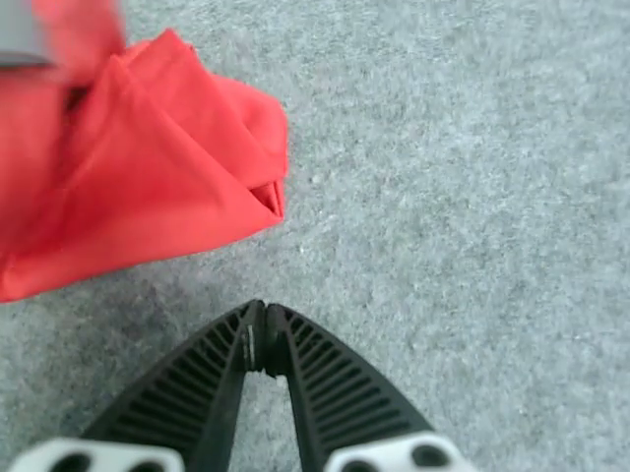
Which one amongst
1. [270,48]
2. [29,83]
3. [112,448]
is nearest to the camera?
[112,448]

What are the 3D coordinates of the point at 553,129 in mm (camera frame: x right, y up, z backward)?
(111, 51, -214)

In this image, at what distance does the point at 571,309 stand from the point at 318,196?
0.396 ft

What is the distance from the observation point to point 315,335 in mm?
112

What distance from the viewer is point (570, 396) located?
17.2cm

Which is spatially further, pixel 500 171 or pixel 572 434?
pixel 500 171

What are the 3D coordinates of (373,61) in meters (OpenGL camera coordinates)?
(0.028, 0.095, -0.242)

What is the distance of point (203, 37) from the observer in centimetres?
26.7

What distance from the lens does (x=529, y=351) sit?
0.179 meters

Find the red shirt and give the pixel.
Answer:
[127, 186]

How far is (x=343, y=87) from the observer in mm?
238

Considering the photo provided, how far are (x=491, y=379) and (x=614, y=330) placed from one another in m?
0.054

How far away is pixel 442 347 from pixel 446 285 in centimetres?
2.7

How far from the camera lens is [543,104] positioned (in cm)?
22.0

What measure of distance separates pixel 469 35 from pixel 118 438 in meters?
0.245

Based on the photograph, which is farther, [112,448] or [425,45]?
[425,45]

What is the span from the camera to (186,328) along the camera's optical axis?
0.661 ft

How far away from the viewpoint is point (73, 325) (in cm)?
21.0
